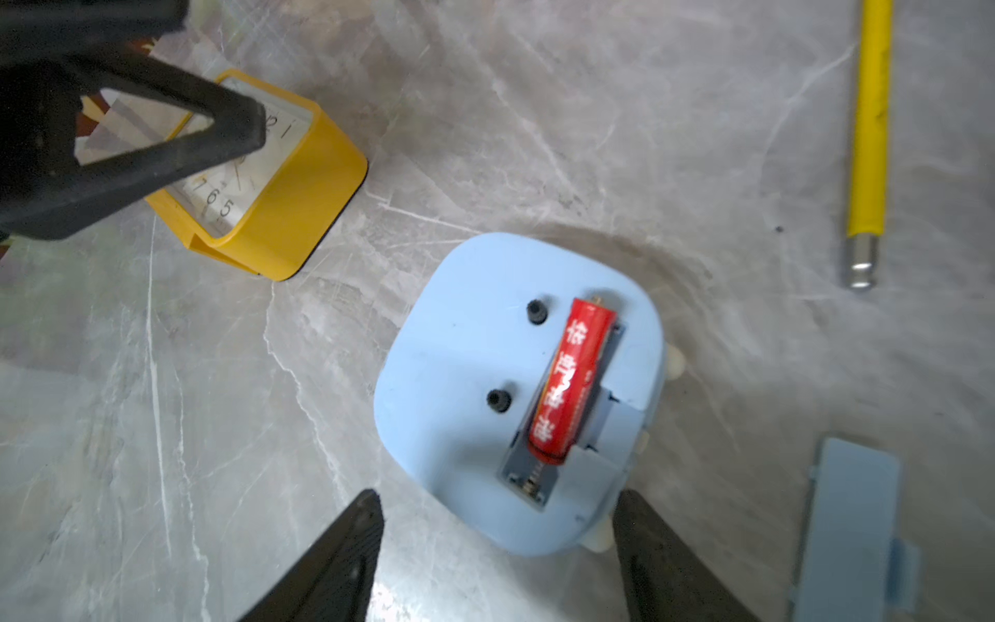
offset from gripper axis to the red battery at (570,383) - Right 2.1cm, up 2.4cm.
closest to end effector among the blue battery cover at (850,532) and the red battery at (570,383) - The red battery.
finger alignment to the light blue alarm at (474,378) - Left 0.8cm, up 1.6cm.
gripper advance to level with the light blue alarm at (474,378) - 3.4cm.
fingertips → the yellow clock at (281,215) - 19.1cm.
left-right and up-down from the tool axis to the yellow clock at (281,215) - Left 12.5cm, up 4.3cm.
